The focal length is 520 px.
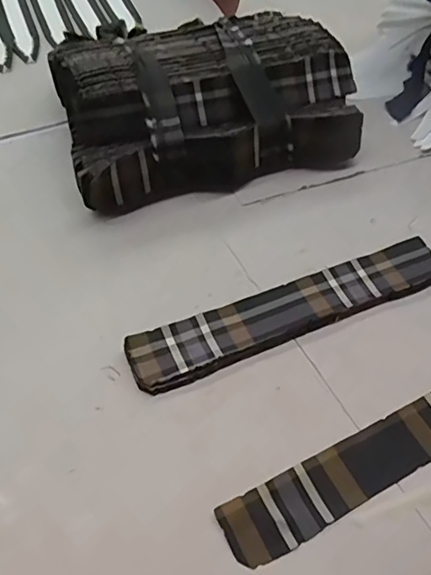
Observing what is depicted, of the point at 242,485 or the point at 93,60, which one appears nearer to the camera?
the point at 242,485

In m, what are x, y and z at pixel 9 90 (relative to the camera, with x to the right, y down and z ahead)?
(-0.219, -0.210, 0.567)

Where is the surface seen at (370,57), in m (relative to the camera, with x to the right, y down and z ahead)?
(0.181, -0.268, 0.609)

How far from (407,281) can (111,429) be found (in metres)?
0.257

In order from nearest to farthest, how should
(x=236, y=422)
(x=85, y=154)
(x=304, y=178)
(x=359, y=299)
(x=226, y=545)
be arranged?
(x=226, y=545)
(x=236, y=422)
(x=359, y=299)
(x=85, y=154)
(x=304, y=178)

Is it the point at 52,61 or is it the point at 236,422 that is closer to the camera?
the point at 236,422

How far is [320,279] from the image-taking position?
41.5 centimetres

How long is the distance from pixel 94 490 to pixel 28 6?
61.0 cm

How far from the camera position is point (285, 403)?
14.19 inches

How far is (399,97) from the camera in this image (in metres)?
0.596

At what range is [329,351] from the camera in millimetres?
386

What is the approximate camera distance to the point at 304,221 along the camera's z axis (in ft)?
1.501

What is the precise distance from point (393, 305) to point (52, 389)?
266 mm

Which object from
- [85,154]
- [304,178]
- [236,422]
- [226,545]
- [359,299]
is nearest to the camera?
[226,545]

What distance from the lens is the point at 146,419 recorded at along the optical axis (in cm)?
34.8

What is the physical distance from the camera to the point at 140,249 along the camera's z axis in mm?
451

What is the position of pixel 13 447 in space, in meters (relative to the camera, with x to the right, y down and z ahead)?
(-0.132, 0.105, 0.341)

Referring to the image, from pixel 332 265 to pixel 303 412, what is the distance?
132 mm

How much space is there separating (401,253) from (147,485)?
10.86 inches

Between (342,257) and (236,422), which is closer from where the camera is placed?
(236,422)

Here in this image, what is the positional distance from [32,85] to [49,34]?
95 mm

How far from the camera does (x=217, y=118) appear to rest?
48.1 cm

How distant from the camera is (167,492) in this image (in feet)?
1.040
